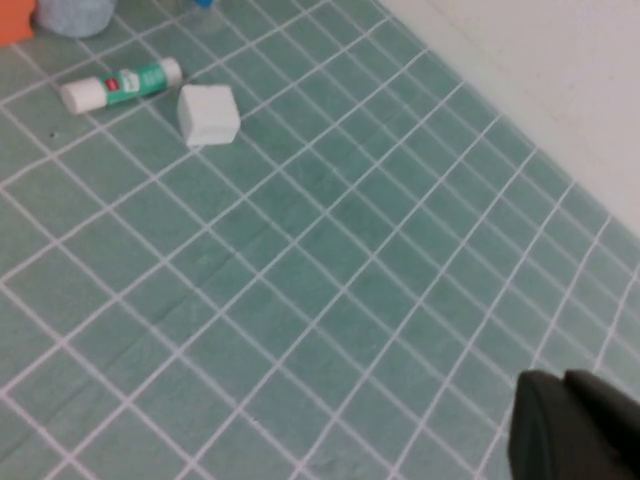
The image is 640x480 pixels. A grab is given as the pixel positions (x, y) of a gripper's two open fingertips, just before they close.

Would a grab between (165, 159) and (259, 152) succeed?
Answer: No

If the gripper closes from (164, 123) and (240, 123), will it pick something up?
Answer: Yes

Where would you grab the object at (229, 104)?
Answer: [[197, 80], [214, 169]]

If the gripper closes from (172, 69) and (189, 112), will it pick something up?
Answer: No

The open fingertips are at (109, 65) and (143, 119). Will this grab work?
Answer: Yes

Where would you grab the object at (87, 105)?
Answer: [[110, 71], [139, 113]]

